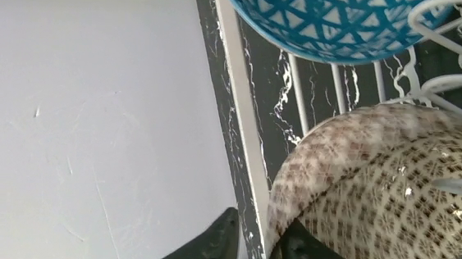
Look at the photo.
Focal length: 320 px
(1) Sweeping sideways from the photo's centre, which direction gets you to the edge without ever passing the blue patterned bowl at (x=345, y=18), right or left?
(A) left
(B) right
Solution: (A)
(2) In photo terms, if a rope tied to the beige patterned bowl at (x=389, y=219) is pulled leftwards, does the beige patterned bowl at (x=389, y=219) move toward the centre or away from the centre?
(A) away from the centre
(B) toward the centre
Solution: (B)
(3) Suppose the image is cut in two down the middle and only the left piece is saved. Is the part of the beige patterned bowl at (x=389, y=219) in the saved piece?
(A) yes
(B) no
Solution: (B)
